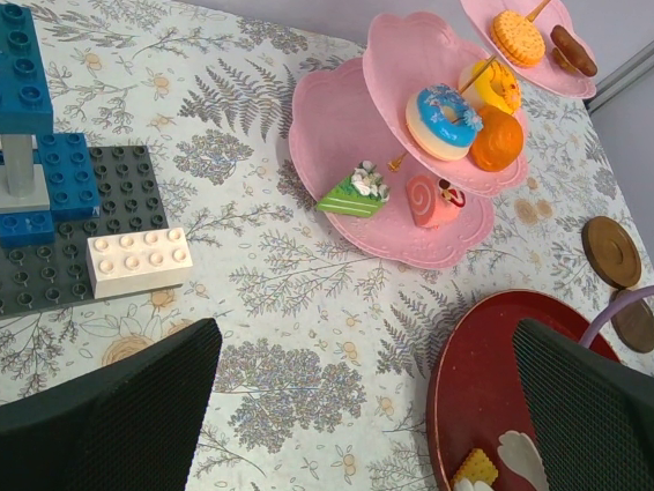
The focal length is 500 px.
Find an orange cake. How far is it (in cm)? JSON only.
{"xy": [497, 139], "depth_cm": 45.4}
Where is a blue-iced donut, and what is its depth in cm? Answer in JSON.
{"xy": [441, 120], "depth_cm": 41.9}
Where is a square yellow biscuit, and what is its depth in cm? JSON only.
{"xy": [475, 467], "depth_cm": 45.2}
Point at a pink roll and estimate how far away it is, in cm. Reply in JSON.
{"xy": [426, 199], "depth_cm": 52.5}
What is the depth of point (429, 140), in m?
0.42
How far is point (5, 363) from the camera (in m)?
0.32
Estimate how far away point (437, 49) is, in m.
0.49
